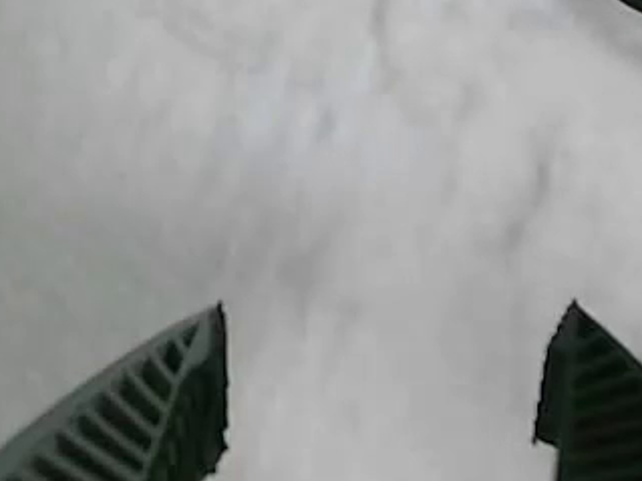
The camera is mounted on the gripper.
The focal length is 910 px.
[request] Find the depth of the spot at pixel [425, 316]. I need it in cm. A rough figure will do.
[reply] approx. 17 cm
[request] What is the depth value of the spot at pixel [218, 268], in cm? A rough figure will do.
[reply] approx. 17 cm
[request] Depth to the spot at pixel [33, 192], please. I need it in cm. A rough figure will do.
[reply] approx. 18 cm
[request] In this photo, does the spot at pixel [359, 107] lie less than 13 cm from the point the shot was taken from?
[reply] nope
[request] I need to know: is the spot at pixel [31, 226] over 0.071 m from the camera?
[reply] yep
